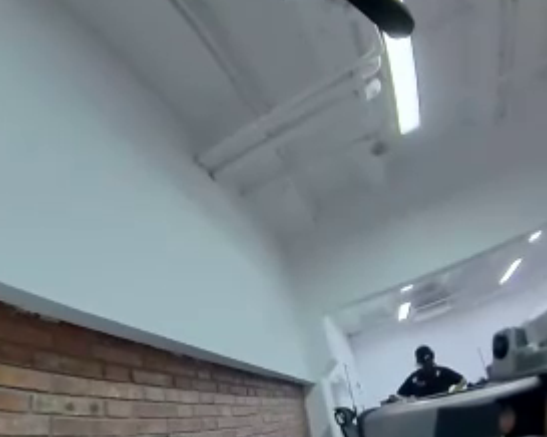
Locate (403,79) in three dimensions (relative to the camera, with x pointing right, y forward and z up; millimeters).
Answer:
(936, 2198, 978)

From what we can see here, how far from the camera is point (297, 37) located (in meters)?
2.231

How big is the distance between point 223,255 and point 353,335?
5.719 meters

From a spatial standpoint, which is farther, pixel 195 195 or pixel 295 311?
pixel 295 311

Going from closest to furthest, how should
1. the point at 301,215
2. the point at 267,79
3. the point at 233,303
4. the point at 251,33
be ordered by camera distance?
the point at 233,303 → the point at 251,33 → the point at 267,79 → the point at 301,215

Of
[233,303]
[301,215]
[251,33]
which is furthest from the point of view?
[301,215]

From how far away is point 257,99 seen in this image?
94.01 inches

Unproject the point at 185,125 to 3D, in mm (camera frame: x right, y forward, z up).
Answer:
(-629, 2270, 729)

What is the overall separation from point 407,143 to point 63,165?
353.3cm

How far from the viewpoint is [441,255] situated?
9.868 ft

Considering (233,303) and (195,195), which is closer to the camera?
(233,303)

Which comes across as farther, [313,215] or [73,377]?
[313,215]

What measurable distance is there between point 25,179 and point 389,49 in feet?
7.140

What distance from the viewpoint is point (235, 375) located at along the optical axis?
1.512 meters

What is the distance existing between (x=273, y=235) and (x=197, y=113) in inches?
64.90

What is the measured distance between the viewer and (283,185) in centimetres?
305.6

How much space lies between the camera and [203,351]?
3.639ft

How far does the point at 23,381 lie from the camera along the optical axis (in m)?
0.468

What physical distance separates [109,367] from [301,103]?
1878mm

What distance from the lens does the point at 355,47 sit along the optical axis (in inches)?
80.27

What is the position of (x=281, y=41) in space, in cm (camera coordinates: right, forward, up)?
(11.7, 221.7, 128.3)

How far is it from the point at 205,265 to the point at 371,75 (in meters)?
1.561

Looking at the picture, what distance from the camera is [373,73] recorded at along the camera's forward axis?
1.963m
